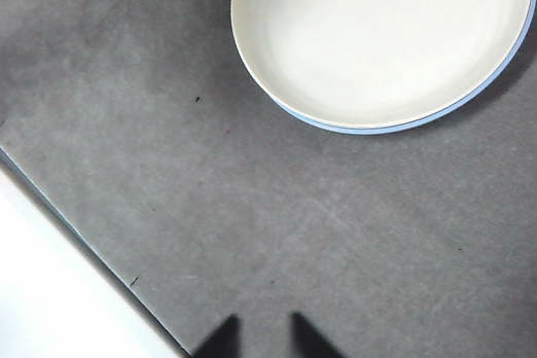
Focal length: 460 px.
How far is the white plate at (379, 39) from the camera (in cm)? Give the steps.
True size ≈ 18.5 cm
Edges: (239, 53), (515, 53)
Apparent size = 515 - 239 = 276 px
Distance from the camera = focal length * true size / apparent size = 460 * 18.5 / 276 = 30.8 cm
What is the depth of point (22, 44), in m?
0.464
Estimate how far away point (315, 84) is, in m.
0.346
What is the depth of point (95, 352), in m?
0.359
